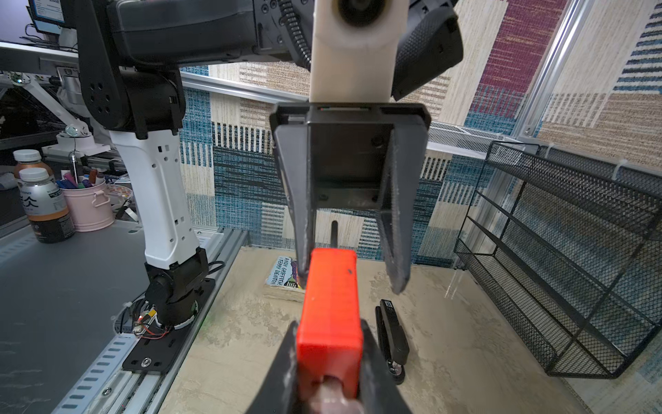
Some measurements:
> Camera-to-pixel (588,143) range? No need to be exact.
approximately 49 cm
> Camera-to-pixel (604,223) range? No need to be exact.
approximately 45 cm
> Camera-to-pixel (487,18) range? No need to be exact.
approximately 54 cm
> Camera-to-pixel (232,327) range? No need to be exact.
approximately 46 cm
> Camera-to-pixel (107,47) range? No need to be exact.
approximately 24 cm
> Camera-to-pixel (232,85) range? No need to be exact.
approximately 57 cm
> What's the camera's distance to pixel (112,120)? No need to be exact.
approximately 27 cm
